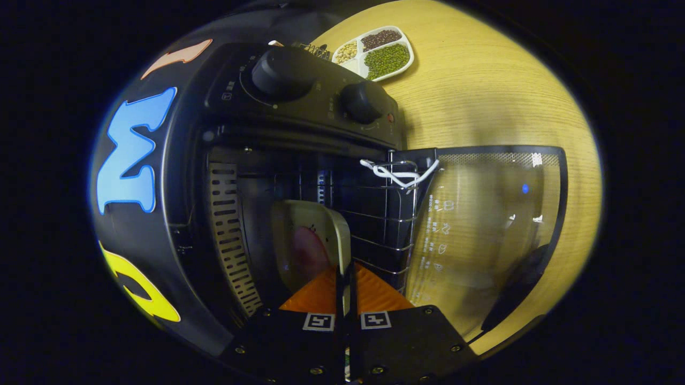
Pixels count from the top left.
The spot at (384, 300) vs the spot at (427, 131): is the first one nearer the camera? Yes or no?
yes
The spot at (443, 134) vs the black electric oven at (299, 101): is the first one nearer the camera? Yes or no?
no
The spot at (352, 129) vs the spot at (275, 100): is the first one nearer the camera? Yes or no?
no
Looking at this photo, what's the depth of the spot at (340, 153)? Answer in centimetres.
11.7
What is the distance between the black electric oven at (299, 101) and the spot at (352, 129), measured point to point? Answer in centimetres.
4.3
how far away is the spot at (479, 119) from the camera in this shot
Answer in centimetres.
10.5
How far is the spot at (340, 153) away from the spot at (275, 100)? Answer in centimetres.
6.0
